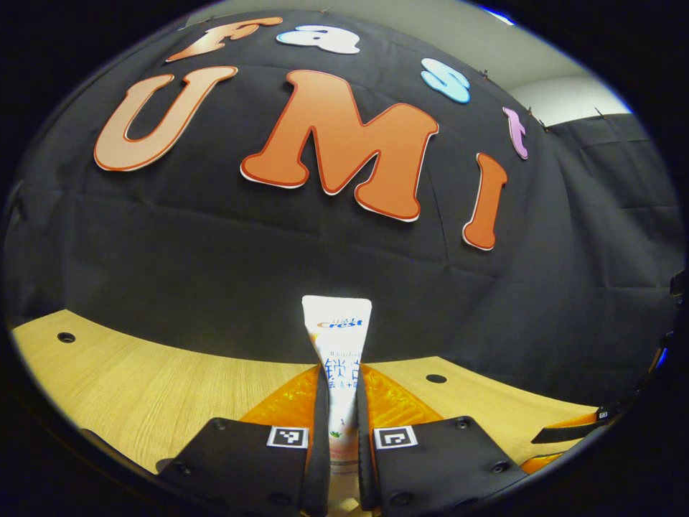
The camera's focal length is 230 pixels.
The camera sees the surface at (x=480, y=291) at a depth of 62.2 cm.
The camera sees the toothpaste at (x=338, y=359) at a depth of 11.4 cm.
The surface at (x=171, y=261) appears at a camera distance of 33.9 cm.
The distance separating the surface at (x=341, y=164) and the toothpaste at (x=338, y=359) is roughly 40.2 cm.
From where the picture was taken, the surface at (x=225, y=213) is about 36.1 cm away.
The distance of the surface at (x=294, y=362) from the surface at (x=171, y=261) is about 35.8 cm.
